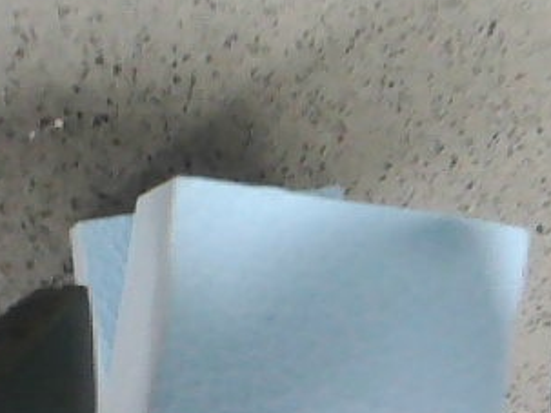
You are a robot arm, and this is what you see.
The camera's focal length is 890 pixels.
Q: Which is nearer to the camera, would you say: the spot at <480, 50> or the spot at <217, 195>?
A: The spot at <217, 195>
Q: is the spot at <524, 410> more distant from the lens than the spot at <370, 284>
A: Yes
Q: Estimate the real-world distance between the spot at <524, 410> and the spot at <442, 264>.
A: 6.1 inches
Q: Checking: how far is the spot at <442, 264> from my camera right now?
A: 5.6 inches
